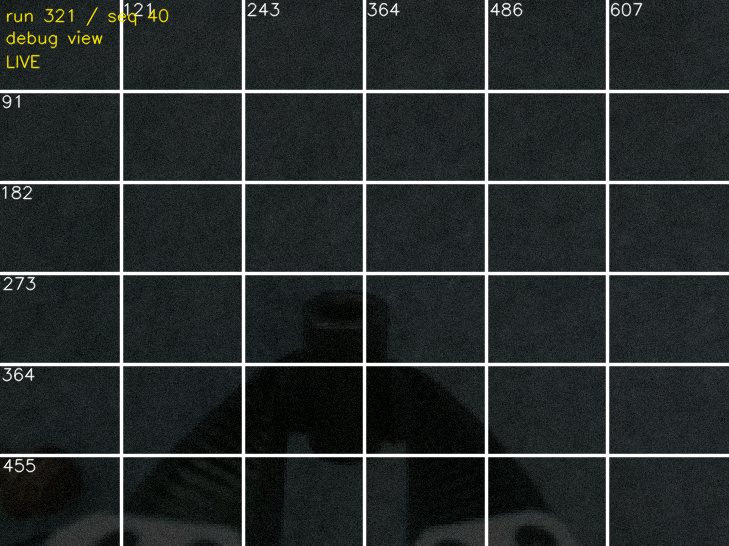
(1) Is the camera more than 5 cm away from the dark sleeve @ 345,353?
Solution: Yes
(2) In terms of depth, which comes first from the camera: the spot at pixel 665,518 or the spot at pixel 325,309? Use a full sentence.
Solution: In the depth comparison of the spot at pixel 665,518 and the spot at pixel 325,309, the closer one is the spot at pixel 325,309.
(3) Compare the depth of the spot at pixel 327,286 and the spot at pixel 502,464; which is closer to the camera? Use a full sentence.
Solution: From the camera's viewpoint, the closer of the spot at pixel 327,286 and the spot at pixel 502,464 is the spot at pixel 502,464.
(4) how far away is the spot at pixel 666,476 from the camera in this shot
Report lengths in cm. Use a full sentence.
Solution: The spot at pixel 666,476 has a depth from the camera of 13.3 cm.
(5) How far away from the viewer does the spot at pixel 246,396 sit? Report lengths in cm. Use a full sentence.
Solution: From where the picture was taken, the spot at pixel 246,396 is about 10.4 cm away.
